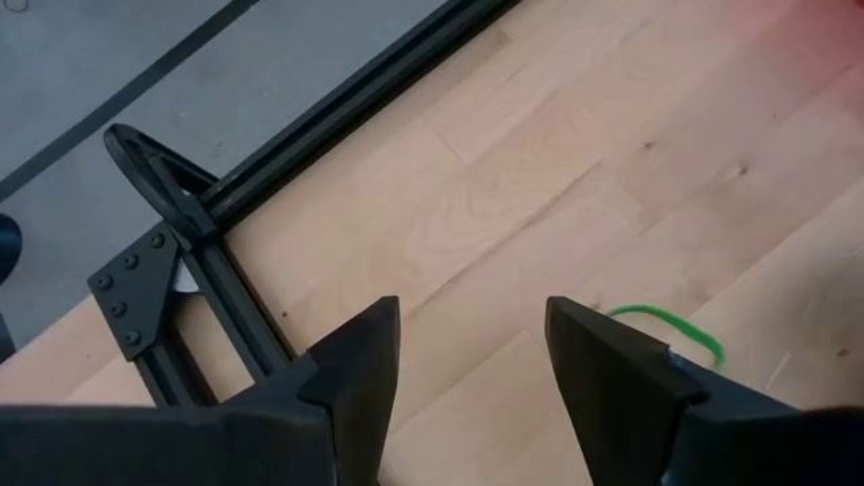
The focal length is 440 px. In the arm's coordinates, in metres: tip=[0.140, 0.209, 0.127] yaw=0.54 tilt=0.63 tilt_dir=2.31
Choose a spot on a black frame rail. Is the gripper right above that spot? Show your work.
Black frame rail: pixel (339, 128)
Spot straight below the gripper: (491, 348)
Offset right in the image ~ -0.089 m
Offset up in the image ~ 0.135 m
Image right, in the arm's axes = (cos(yaw), sin(yaw)) = (cos(0.54), sin(0.54)) = (0.858, 0.514)
Image up, in the arm's axes = (-sin(yaw), cos(yaw)) = (-0.514, 0.858)
Move = offset right * image right + offset up * image up = -0.089 * (0.858, 0.514) + 0.135 * (-0.514, 0.858) = (-0.146, 0.070) m
Target = tip + move = (0.140, 0.209) + (-0.146, 0.070) = (-0.006, 0.279) m
Length of the move = sqrt((-0.146)**2 + 0.070**2) = 0.162 m
Lined up (within 0.02 m)? 0.162 >= 0.02, so no
